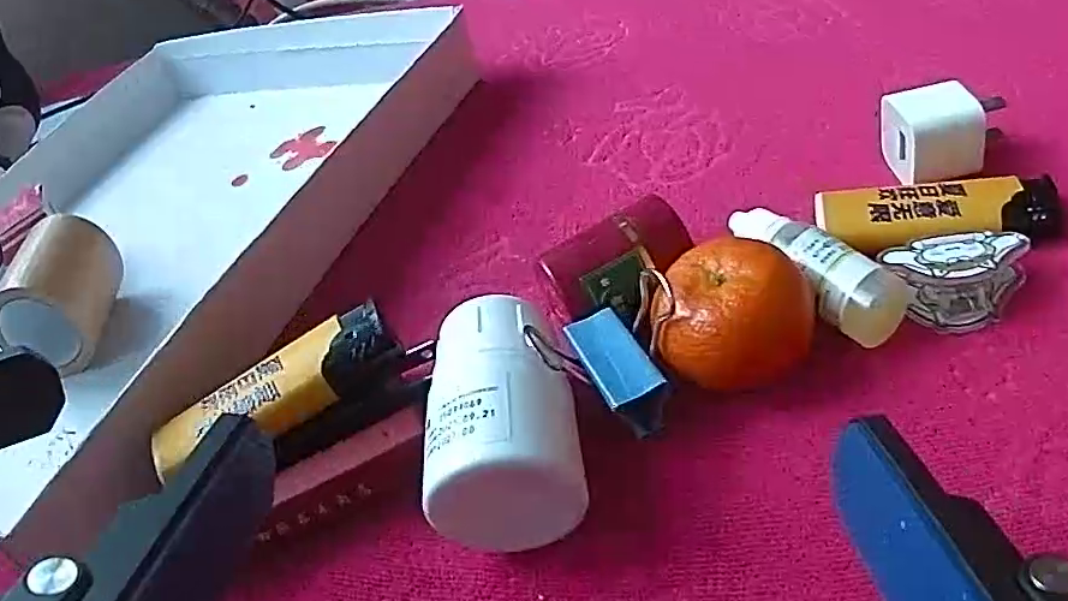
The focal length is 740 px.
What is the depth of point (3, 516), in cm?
19.6
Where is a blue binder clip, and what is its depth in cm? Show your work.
Location: (621, 367)
Edge pixels: (582, 317), (661, 426)
Size in pixels = sqrt((661 - 582)^2 + (426 - 317)^2) = 135 px
True size ≈ 3.5 cm
Depth = focal length * true size / size in pixels = 740 * 3.5 / 135 = 19.2 cm
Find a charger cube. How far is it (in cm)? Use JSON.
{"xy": [934, 126], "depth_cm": 20.9}
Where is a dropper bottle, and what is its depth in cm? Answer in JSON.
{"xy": [831, 277], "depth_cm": 18.2}
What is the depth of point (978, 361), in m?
0.166
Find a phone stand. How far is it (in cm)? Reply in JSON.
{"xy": [10, 82], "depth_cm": 43.0}
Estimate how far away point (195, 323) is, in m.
0.202
